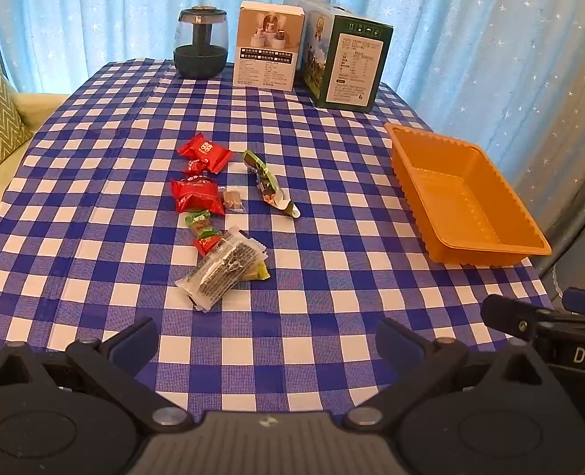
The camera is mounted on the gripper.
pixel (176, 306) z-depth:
30.3 centimeters
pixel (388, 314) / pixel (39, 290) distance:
37.3 centimeters
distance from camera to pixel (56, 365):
6.9 centimeters
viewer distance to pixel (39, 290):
27.4 centimeters
